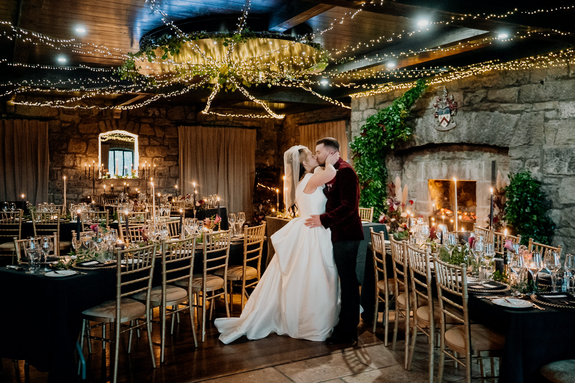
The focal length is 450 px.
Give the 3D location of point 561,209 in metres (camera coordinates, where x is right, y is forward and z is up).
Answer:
(3.15, 5.23, -0.21)

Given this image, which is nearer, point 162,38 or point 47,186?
point 162,38

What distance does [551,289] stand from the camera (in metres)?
2.91

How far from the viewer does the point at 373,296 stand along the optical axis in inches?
181

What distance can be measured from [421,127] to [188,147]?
5.86 meters

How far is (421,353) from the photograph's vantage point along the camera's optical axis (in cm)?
382

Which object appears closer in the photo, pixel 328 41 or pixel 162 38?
pixel 162 38

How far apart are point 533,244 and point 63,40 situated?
543cm

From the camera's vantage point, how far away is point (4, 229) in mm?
6156

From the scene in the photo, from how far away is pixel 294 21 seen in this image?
4.43m

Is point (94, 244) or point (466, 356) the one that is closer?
point (466, 356)

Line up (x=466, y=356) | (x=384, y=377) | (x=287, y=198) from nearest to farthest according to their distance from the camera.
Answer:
(x=466, y=356), (x=384, y=377), (x=287, y=198)

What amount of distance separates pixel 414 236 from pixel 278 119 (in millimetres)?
8663

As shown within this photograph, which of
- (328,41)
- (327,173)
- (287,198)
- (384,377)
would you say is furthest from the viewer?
(328,41)

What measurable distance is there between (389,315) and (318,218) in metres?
1.40

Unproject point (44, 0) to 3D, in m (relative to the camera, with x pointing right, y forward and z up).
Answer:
(-2.14, 4.00, 1.69)

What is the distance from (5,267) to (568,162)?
18.5ft

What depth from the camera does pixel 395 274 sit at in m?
3.79

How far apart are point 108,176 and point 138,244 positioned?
6305mm

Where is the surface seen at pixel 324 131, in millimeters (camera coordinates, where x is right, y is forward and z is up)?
(835, 10336, 1372)

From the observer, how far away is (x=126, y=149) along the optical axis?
10242 millimetres

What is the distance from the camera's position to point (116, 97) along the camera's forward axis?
31.1 feet

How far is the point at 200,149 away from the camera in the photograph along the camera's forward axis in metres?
11.0
